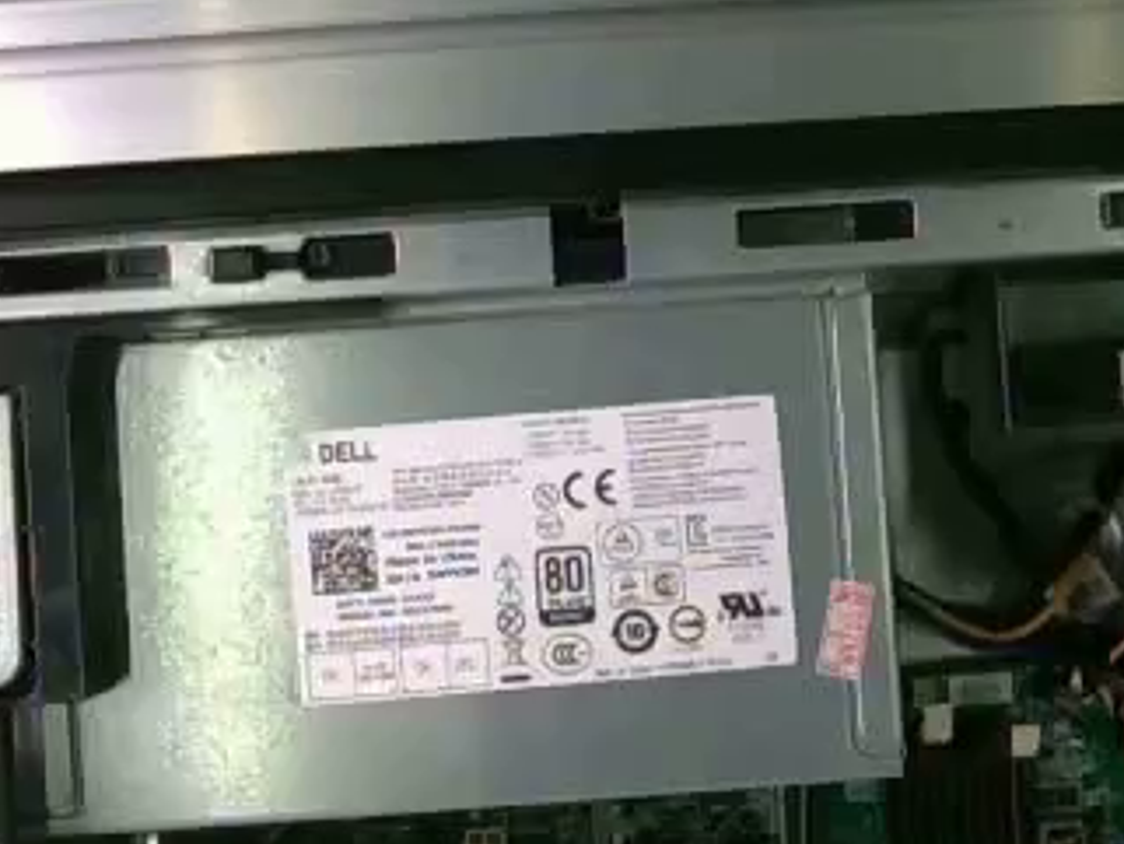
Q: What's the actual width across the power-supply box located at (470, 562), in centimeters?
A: 7.6
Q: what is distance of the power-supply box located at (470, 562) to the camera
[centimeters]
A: 21.4
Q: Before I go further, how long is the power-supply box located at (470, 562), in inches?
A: 4.6
